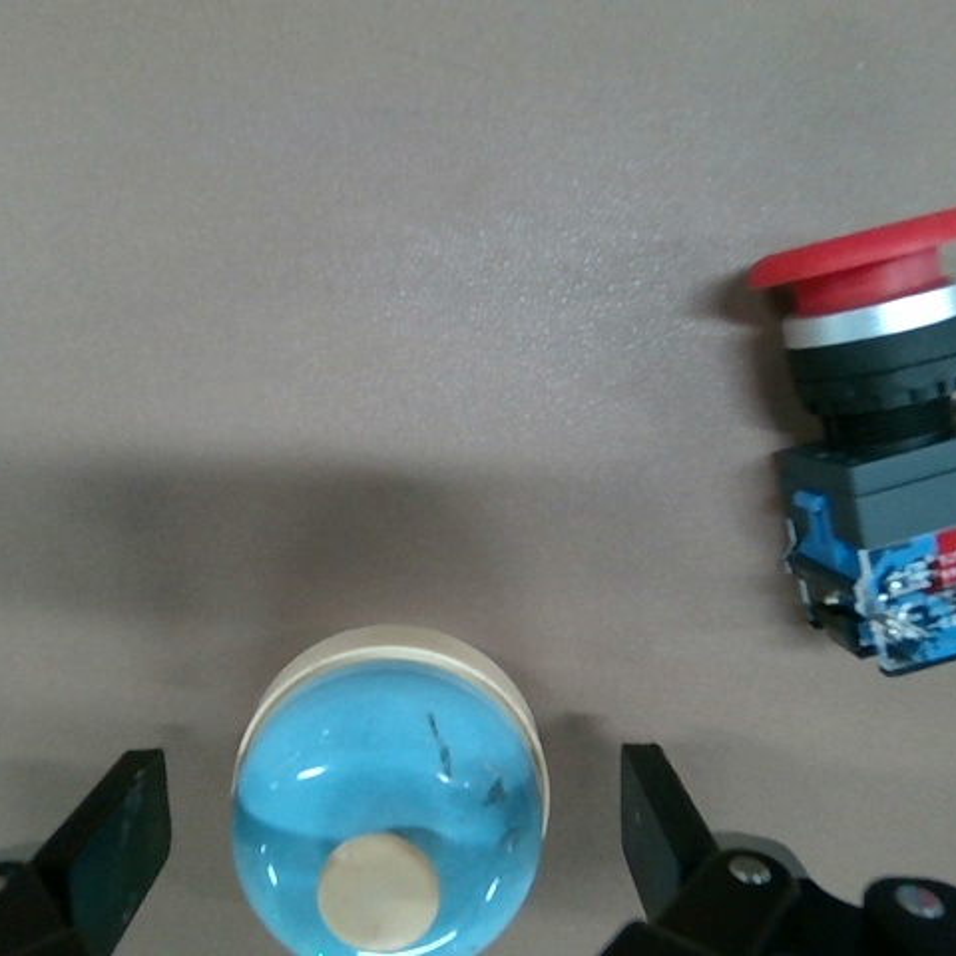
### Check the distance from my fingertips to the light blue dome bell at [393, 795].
3.6 centimetres.

